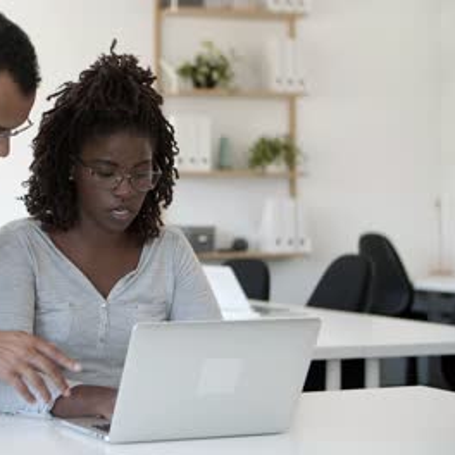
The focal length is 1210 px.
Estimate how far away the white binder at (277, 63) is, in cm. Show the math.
Endpoints: (275, 36), (277, 90)
Physical size ≈ 27.8 cm
Apparent size = √((277 − 275)² + (90 − 36)²) = 54 px
Depth = focal length × physical size ÷ apparent size = 1210 × 27.8 ÷ 54 = 622.9 cm
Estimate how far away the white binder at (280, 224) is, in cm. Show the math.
Endpoints: (280, 196), (280, 251)
Physical size ≈ 28.1 cm
Apparent size = 251 − 196 = 55 px
Depth = focal length × physical size ÷ apparent size = 1210 × 28.1 ÷ 55 = 618.2 cm
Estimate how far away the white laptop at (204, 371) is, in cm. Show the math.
Endpoints: (58, 420), (295, 410)
Physical size ≈ 34.3 cm
Apparent size = √((295 − 58)² + (420 − 410)²) = 237 px
Depth = focal length × physical size ÷ apparent size = 1210 × 34.3 ÷ 237 = 175.1 cm
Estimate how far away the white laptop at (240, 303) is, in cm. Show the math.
Endpoints: (203, 264), (282, 317)
Physical size ≈ 30.3 cm
Apparent size = √((282 − 203)² + (317 − 264)²) = 95 px
Depth = focal length × physical size ÷ apparent size = 1210 × 30.3 ÷ 95 = 385.9 cm
